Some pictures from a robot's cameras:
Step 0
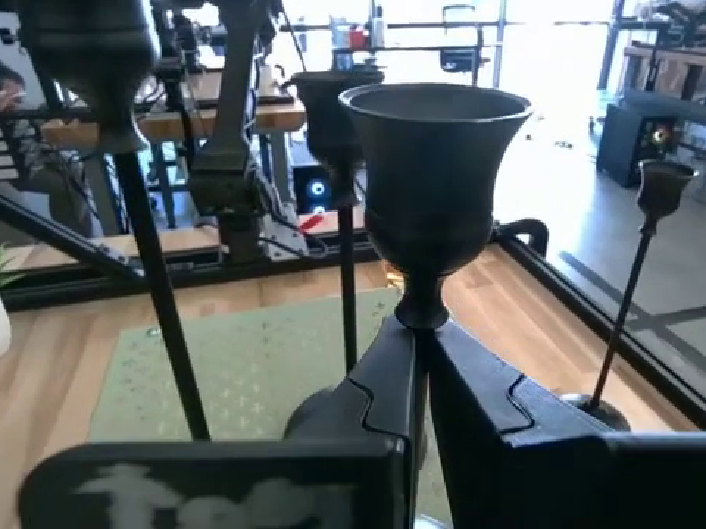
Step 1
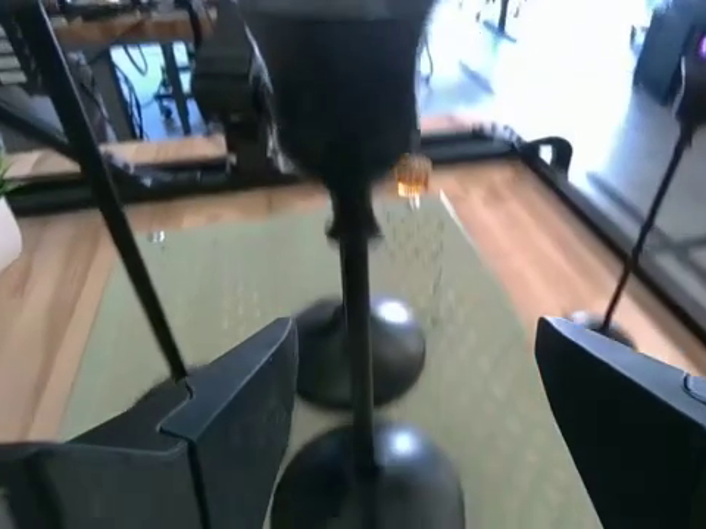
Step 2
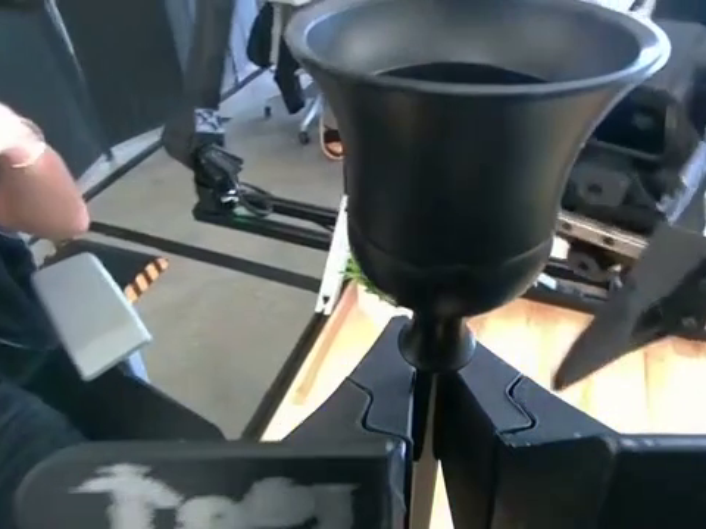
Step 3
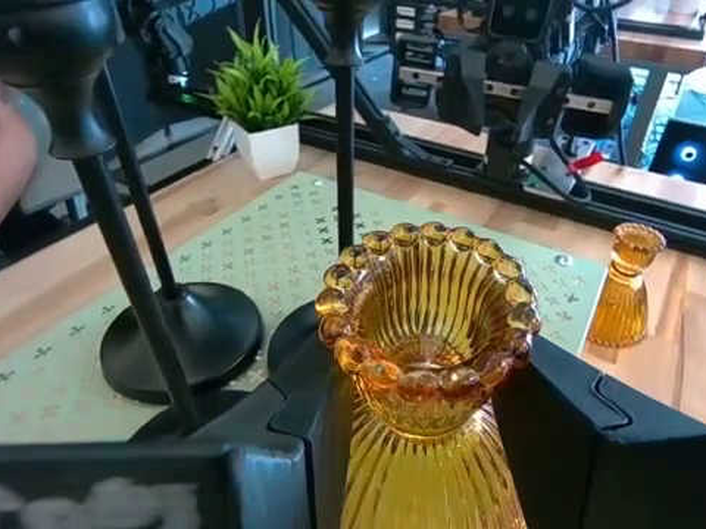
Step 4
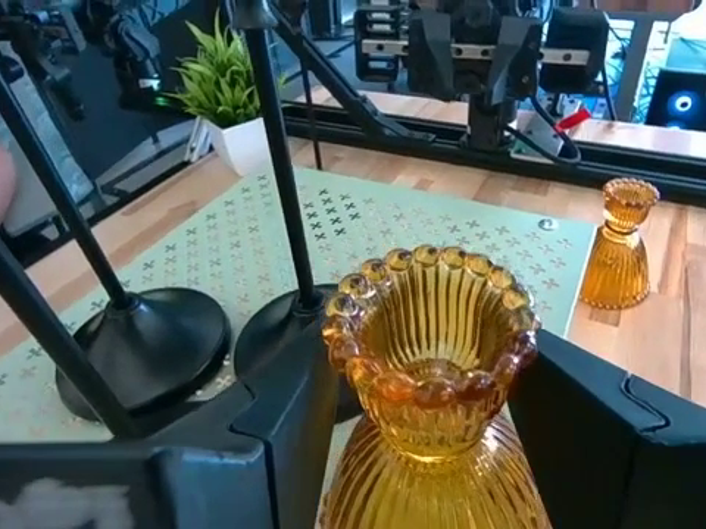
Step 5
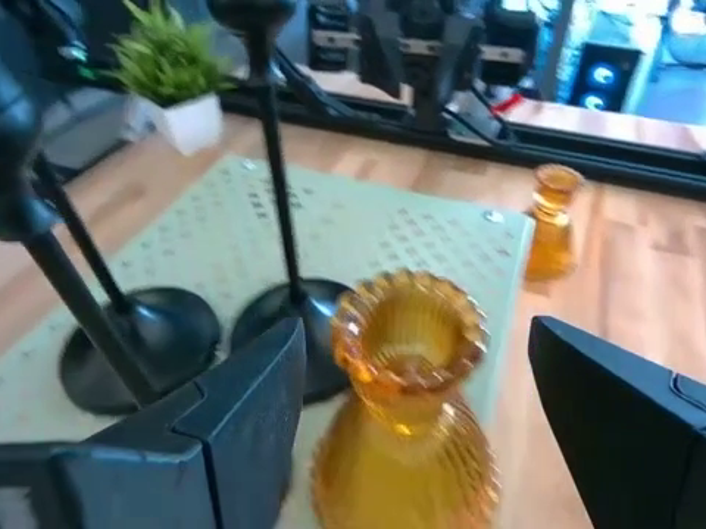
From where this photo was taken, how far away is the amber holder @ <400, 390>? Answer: 11.2 cm.
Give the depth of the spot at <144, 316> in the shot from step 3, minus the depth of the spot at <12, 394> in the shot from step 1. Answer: -27.8 cm.
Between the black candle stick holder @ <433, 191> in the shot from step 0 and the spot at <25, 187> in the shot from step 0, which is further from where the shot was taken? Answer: The spot at <25, 187> in the shot from step 0.
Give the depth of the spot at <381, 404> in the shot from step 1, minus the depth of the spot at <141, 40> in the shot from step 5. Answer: -32.3 cm.
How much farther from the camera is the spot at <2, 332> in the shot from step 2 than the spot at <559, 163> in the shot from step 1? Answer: 14.9 cm.
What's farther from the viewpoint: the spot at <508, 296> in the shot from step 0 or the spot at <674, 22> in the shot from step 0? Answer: The spot at <674, 22> in the shot from step 0.
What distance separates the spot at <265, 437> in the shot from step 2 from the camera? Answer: 49.7 cm.
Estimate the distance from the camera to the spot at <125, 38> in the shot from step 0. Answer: 9.6 cm.
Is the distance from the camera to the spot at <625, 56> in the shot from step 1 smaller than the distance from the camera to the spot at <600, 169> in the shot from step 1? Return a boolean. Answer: False
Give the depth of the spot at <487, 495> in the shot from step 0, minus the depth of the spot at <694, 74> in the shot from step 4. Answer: -166.6 cm.
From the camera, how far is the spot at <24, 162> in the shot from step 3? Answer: 80.9 cm.
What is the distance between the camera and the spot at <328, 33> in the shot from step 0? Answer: 446.3 cm.
